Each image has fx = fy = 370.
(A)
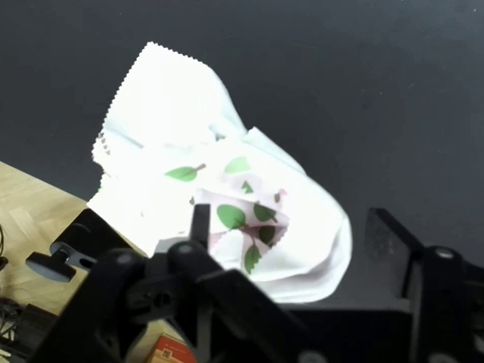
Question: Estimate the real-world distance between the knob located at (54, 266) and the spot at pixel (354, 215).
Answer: 0.346 m.

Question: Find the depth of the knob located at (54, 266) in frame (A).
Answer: 0.286 m.

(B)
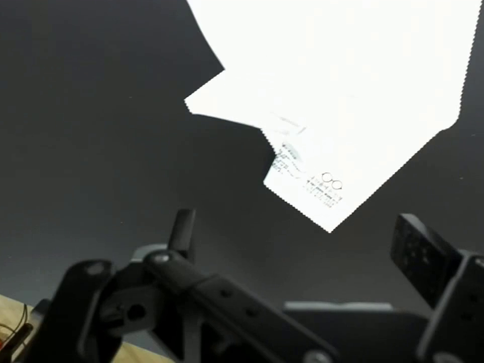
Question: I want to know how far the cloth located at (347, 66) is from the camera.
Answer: 0.313 m.

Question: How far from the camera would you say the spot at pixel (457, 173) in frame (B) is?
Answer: 0.337 m.

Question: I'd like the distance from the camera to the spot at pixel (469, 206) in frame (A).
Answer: 0.448 m.

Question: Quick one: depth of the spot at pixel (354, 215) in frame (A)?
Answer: 0.474 m.

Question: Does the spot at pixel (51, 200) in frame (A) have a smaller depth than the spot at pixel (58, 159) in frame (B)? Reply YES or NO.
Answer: NO.

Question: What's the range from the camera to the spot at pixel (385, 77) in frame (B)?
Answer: 0.312 m.

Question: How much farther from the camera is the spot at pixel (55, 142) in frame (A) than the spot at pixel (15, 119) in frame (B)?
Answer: 0.094 m.

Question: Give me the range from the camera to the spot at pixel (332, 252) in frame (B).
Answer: 0.393 m.

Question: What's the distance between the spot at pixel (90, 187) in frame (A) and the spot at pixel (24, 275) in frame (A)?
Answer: 1.529 m.

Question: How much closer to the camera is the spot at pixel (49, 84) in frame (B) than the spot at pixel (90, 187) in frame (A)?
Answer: 0.143 m.

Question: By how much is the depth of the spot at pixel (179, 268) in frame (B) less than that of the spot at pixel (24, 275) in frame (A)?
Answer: 1.600 m.

